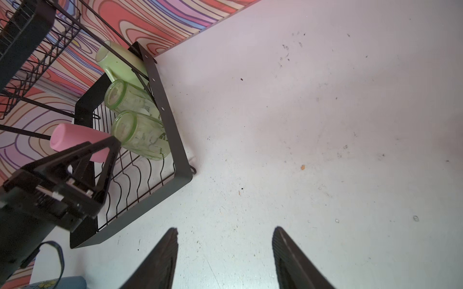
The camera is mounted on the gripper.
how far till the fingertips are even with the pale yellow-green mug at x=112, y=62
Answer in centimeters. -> 35.5 centimeters
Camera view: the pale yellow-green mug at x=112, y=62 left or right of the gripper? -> left
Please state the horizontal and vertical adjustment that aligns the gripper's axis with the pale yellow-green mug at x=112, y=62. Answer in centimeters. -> 24.8 centimeters left, 7.7 centimeters up
